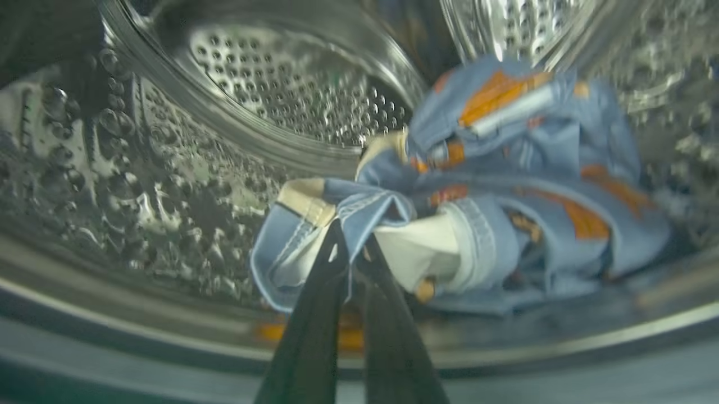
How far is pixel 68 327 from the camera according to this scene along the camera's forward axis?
112 mm

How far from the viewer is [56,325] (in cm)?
11.0
